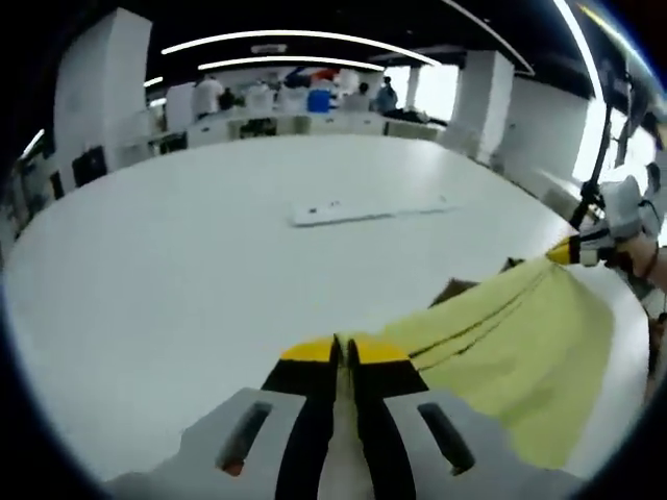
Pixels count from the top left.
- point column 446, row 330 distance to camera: 136 mm
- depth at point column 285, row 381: 71 mm
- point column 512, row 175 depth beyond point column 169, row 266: 3253 mm
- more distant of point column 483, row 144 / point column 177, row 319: point column 483, row 144
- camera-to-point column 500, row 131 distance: 3035 mm
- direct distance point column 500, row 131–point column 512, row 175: 962 mm
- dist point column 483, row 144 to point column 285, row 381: 4454 mm
